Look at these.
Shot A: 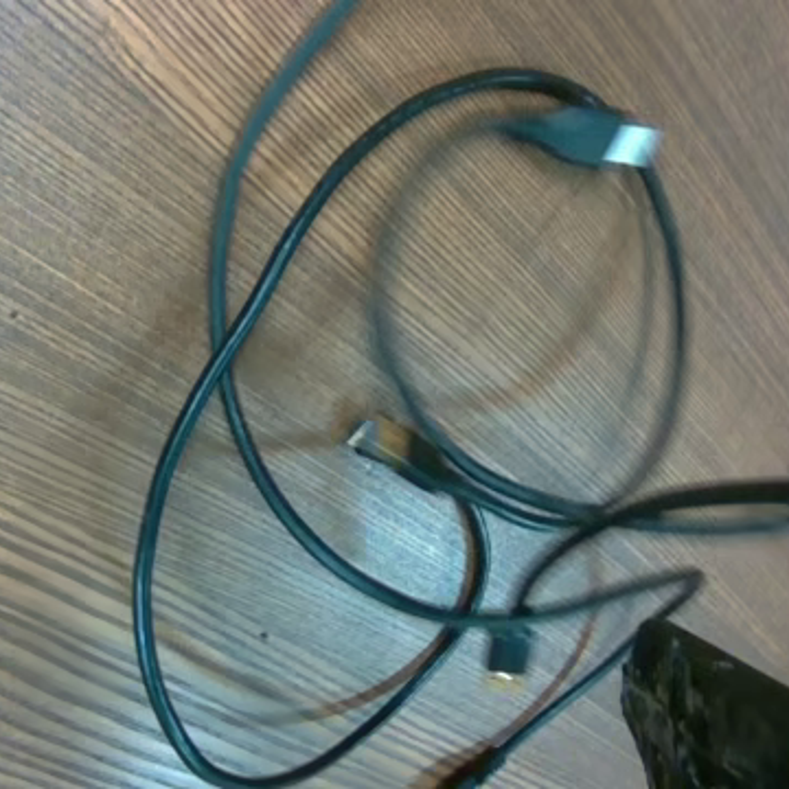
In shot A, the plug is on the right.
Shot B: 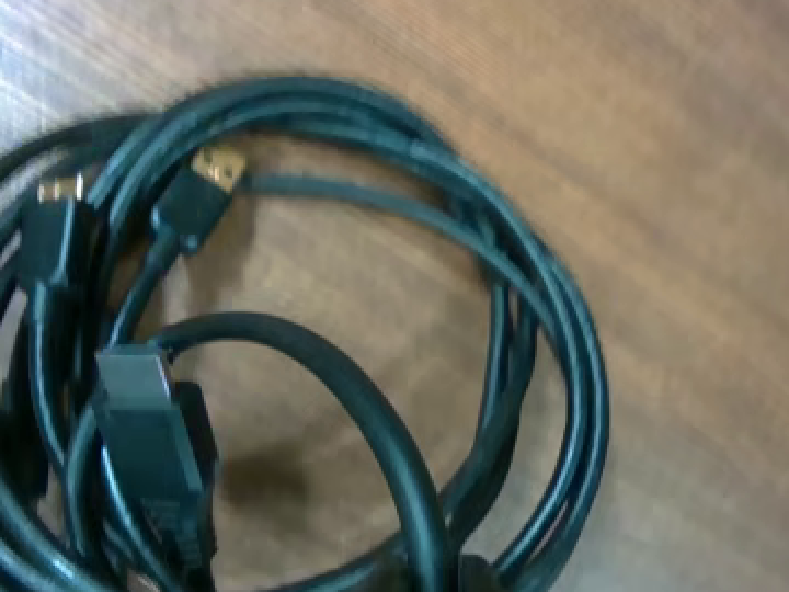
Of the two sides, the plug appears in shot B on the left.
